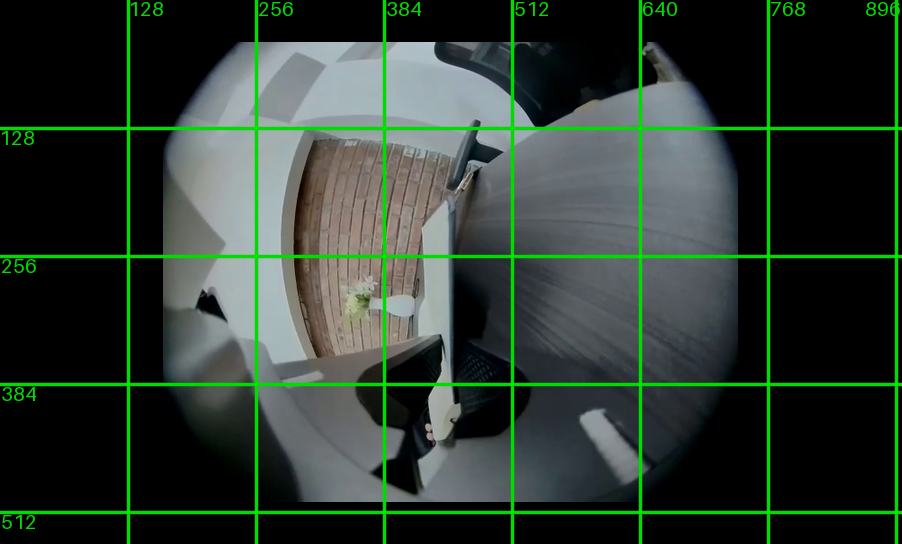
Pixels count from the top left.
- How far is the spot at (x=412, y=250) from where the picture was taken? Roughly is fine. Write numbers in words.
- sixty-seven centimetres
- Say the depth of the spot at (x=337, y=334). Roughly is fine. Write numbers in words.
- sixty-seven centimetres
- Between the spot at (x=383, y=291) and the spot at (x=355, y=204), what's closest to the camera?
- the spot at (x=355, y=204)
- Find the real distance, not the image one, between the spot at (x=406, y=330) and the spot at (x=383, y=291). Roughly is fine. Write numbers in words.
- thirty centimetres
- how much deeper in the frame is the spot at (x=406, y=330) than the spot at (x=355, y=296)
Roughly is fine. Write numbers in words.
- twenty-nine centimetres
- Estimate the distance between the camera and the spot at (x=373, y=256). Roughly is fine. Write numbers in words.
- sixty-two centimetres
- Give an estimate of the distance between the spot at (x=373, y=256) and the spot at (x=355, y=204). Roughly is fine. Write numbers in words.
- twenty-seven centimetres
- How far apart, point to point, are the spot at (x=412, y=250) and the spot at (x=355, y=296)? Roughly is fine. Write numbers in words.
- thirty-four centimetres
